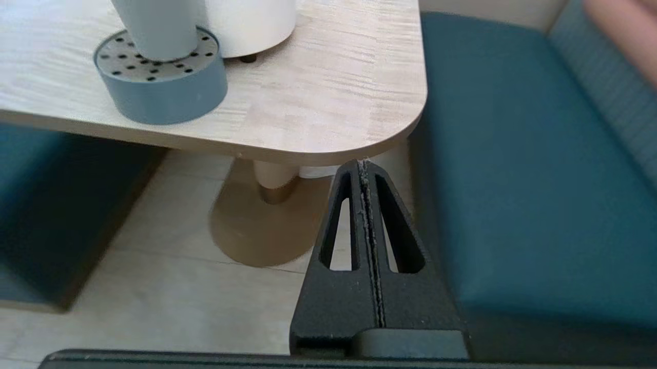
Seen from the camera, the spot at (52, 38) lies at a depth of 415 mm.
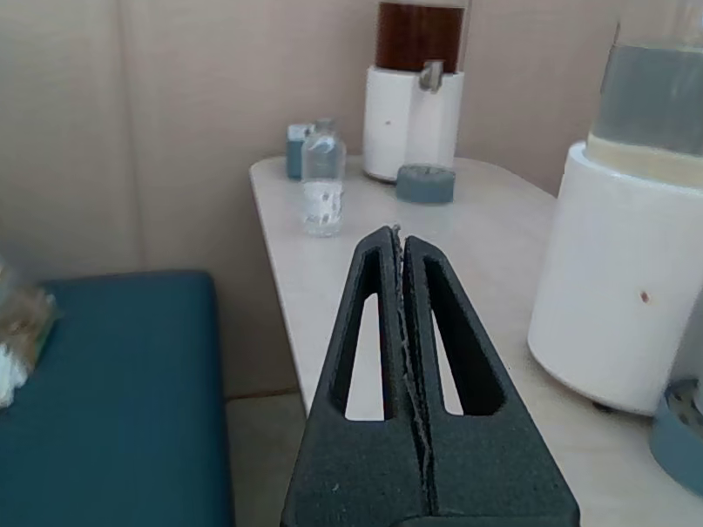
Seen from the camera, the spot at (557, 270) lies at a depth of 536 mm.
